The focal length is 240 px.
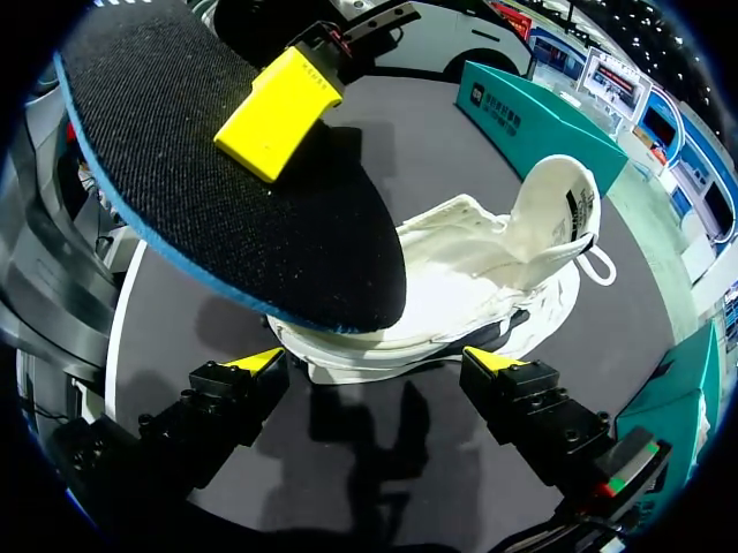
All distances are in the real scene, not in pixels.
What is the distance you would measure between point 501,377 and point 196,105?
0.411 feet

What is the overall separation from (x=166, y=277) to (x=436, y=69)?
2669 mm

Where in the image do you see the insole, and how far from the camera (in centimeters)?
(232, 196), 4.8 centimeters

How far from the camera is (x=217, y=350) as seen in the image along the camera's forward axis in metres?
0.190

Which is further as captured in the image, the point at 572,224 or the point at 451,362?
the point at 451,362

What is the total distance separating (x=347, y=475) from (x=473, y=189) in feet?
1.234

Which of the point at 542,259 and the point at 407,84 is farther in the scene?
the point at 407,84

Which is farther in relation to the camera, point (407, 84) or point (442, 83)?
point (442, 83)

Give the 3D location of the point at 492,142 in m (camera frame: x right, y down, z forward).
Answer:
(0.258, -0.263, 0.426)

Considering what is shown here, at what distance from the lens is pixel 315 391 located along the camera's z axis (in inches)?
7.11

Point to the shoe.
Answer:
[496, 271]

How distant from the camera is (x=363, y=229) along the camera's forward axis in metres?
0.093

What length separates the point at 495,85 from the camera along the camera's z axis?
13.84 inches

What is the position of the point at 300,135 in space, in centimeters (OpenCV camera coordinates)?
(-2.1, -3.8, 6.2)

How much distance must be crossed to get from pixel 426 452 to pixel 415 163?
1.215 ft

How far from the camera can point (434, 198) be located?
30.8 centimetres

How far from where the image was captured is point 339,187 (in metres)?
0.088

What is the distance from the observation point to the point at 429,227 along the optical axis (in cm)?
14.8

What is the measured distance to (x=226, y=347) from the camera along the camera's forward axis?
193 mm
